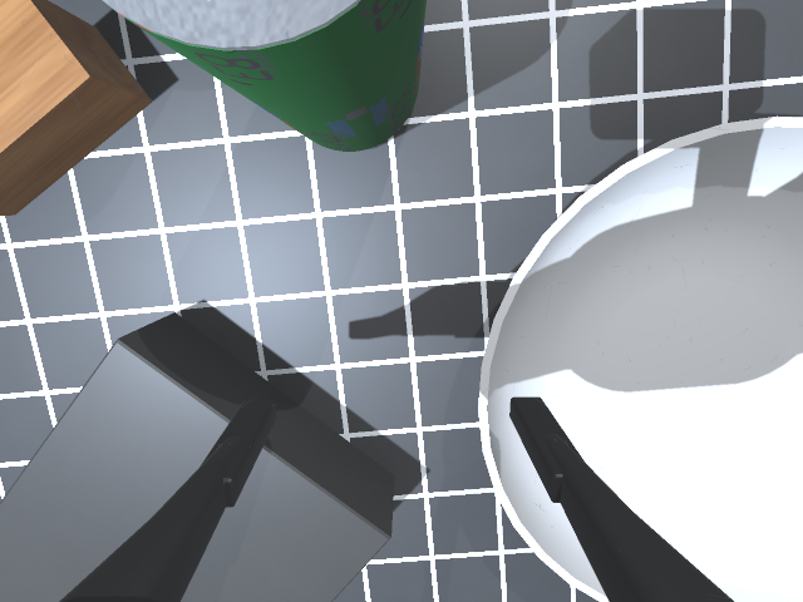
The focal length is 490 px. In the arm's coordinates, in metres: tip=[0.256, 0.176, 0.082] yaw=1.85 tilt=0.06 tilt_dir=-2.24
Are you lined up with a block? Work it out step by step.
Block: pixel (55, 97)
Going straight down, the gripper lands at: (398, 347)
Offset right in the picture ≈ -0.106 m
Offset up in the picture ≈ 0.092 m
Picture right, in the arm's axes = (cos(yaw), sin(yaw)) = (cos(1.85), sin(1.85)) = (-0.276, 0.961)
Picture up, in the arm's axes = (-sin(yaw), cos(yaw)) = (-0.961, -0.276)
Move = offset right · picture right + offset up · picture up = -0.106 · (-0.276, 0.961) + 0.092 · (-0.961, -0.276) = (-0.059, -0.127) m
Target = tip + move = (0.256, 0.176) + (-0.059, -0.127) = (0.197, 0.049) m
Distance to move = √((-0.059)² + (-0.127)²) = 0.140 m
Lined up (within 0.02 m)? 0.140 ≥ 0.02, so no
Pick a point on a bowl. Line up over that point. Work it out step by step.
Bowl: pixel (668, 358)
Going straight down, the gripper lands at: (398, 347)
Offset right in the picture ≈ 0.110 m
Offset up in the picture ≈ -0.004 m
Picture right, in the arm's axes = (cos(yaw), sin(yaw)) = (cos(1.85), sin(1.85)) = (-0.276, 0.961)
Picture up, in the arm's axes = (-sin(yaw), cos(yaw)) = (-0.961, -0.276)
Move = offset right · picture right + offset up · picture up = 0.110 · (-0.276, 0.961) + (-0.004) · (-0.961, -0.276) = (-0.027, 0.107) m
Target = tip + move = (0.256, 0.176) + (-0.027, 0.107) = (0.229, 0.283) m
Distance to move = √((-0.027)² + 0.107²) = 0.110 m
Already lined up (within 0.02 m)? 0.110 ≥ 0.02, so no
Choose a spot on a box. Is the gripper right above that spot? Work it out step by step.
Box: pixel (153, 448)
Going straight down, the gripper lands at: (398, 347)
Offset right in the picture ≈ -0.085 m
Offset up in the picture ≈ -0.025 m
Picture right, in the arm's axes = (cos(yaw), sin(yaw)) = (cos(1.85), sin(1.85)) = (-0.276, 0.961)
Picture up, in the arm's axes = (-sin(yaw), cos(yaw)) = (-0.961, -0.276)
Move = offset right · picture right + offset up · picture up = -0.085 · (-0.276, 0.961) + (-0.025) · (-0.961, -0.276) = (0.047, -0.075) m
Target = tip + move = (0.256, 0.176) + (0.047, -0.075) = (0.303, 0.101) m
Distance to move = √(0.047² + (-0.075)²) = 0.089 m
Lined up (within 0.02 m)? 0.089 ≥ 0.02, so no
